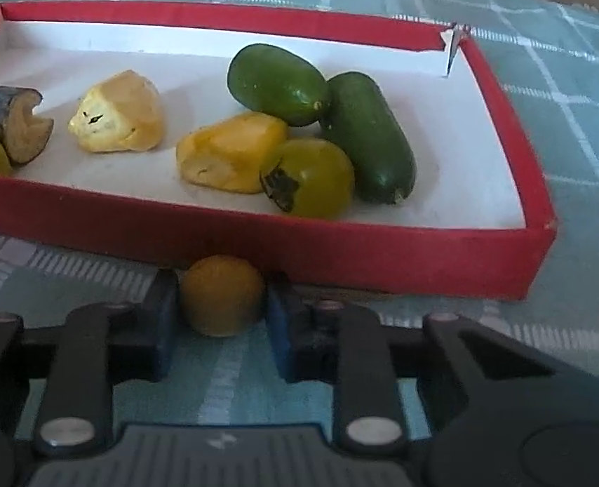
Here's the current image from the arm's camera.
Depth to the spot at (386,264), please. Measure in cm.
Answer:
17.4 cm
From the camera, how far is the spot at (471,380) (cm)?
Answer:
7.4 cm
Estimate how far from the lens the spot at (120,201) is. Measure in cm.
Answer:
16.1 cm
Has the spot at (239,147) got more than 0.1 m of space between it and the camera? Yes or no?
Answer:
Yes
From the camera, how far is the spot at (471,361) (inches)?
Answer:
3.1 in
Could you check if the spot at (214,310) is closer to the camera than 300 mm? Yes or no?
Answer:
Yes
